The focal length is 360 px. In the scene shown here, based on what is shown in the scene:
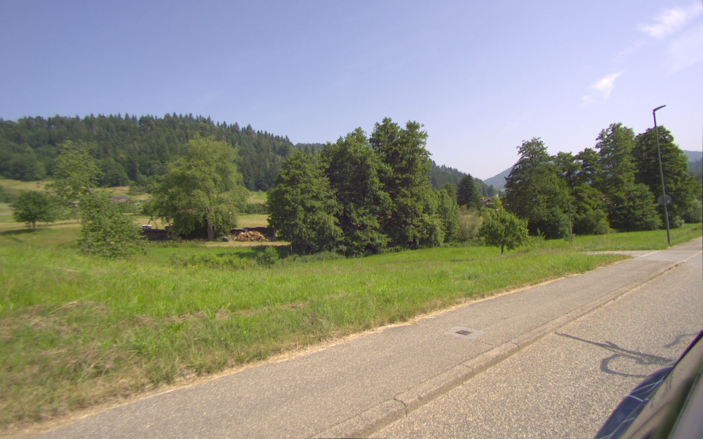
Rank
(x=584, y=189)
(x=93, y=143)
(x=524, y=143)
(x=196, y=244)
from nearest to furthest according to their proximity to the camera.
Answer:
(x=93, y=143)
(x=196, y=244)
(x=524, y=143)
(x=584, y=189)

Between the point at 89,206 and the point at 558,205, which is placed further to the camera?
the point at 558,205

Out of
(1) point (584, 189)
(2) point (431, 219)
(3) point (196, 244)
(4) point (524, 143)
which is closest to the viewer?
(2) point (431, 219)

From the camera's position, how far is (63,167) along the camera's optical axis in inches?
1336

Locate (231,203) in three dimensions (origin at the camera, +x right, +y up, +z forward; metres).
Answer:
(-21.91, 2.15, 69.01)

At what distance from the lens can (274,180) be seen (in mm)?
50248

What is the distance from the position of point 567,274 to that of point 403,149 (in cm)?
4560

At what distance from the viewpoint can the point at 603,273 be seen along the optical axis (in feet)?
31.1

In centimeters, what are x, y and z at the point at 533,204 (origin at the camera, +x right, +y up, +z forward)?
(3231, 185, 6281)

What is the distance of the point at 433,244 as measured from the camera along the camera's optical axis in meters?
54.6

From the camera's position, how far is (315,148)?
51288 millimetres

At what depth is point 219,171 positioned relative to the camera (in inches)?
2690

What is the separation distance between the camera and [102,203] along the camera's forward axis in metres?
37.9

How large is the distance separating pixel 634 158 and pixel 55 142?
99.2 m

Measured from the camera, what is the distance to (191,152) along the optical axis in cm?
6746

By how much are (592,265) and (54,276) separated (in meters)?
12.3

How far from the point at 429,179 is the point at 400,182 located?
16.5ft

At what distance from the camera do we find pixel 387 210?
171 ft

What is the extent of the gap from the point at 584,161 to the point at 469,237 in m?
34.9

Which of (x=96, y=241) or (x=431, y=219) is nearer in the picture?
(x=96, y=241)

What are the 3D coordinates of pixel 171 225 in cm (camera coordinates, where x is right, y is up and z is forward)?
(-3165, -171, 6571)

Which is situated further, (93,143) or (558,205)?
(558,205)

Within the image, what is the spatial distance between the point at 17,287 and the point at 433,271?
718cm
